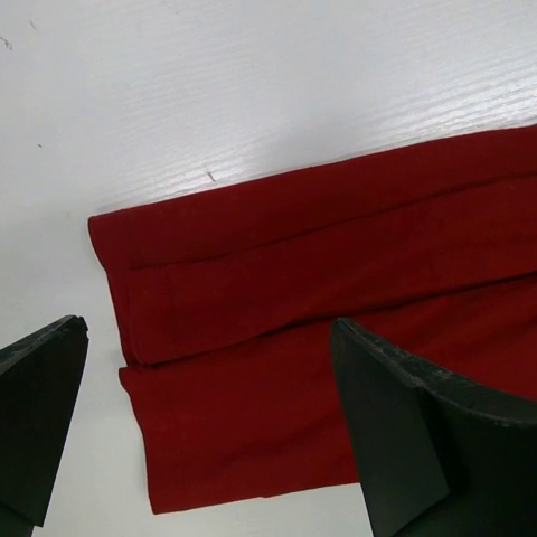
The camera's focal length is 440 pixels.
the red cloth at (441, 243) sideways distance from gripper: 5.1 in to the right.
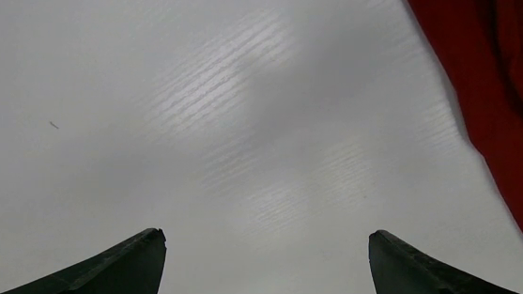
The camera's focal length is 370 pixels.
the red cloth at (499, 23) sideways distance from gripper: 4.9 in to the right.
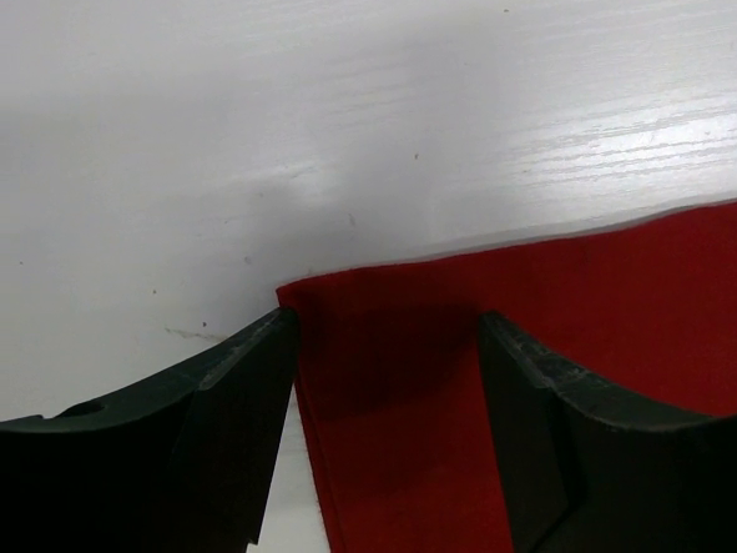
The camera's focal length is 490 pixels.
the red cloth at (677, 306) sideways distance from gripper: 3.8 in to the right.
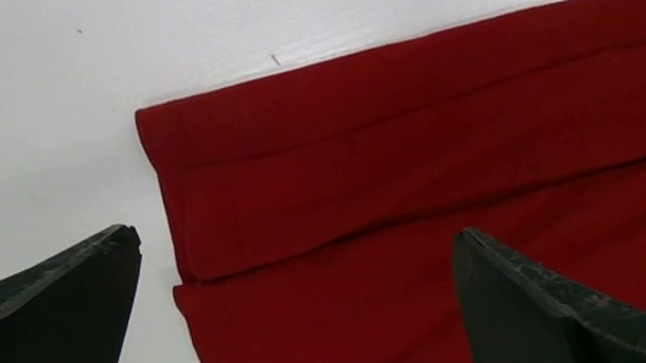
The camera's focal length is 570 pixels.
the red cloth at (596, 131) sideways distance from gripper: 5.6 in to the right.
